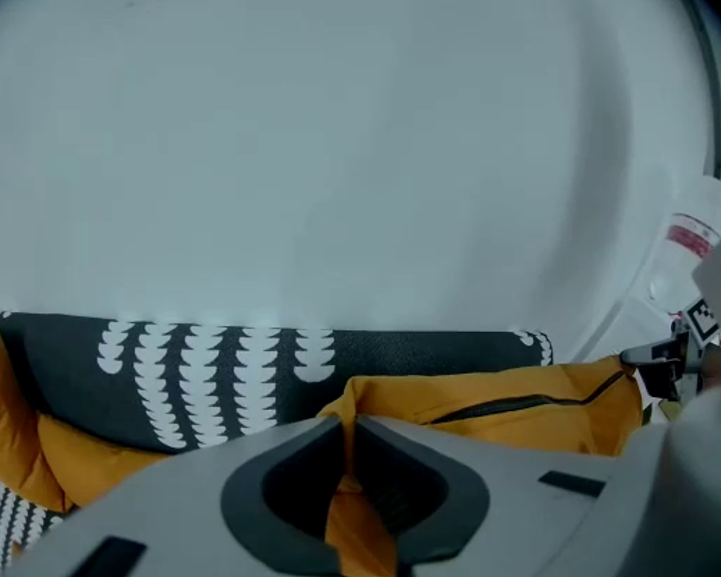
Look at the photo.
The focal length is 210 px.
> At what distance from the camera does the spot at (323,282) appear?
24.0 cm
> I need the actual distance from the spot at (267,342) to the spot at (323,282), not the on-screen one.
10.0 cm
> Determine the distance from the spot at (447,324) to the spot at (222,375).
32.5 cm
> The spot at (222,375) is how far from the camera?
19.9 cm
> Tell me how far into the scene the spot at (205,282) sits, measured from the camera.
20.4 cm
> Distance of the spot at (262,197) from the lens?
18.2 cm
